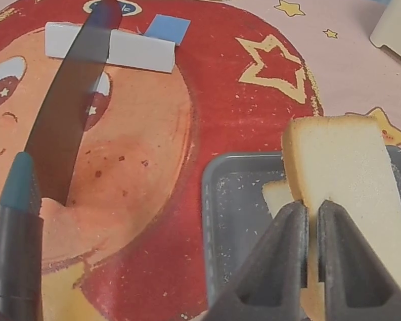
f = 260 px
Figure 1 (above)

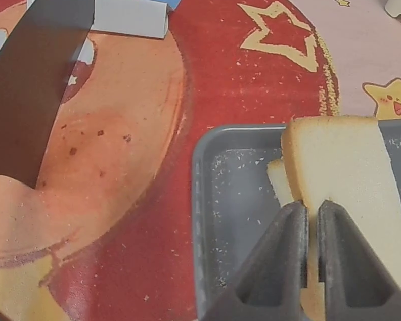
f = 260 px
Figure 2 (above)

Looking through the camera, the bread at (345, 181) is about 8.6 centimeters away.
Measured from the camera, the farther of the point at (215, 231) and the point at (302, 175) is the point at (215, 231).
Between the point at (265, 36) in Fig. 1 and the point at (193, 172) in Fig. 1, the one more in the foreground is the point at (193, 172) in Fig. 1.
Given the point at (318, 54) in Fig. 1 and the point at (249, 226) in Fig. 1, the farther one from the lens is the point at (318, 54) in Fig. 1.
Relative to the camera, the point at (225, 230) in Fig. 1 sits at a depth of 15.4 centimeters.
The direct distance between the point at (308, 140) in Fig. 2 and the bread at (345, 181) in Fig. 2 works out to 2.0 centimeters.
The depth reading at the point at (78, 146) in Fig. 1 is 18.4 centimeters.
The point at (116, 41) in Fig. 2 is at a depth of 18.6 centimeters.
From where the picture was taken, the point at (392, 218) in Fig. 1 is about 8.4 centimeters away.
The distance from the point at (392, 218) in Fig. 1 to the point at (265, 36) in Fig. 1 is 23.3 centimeters.
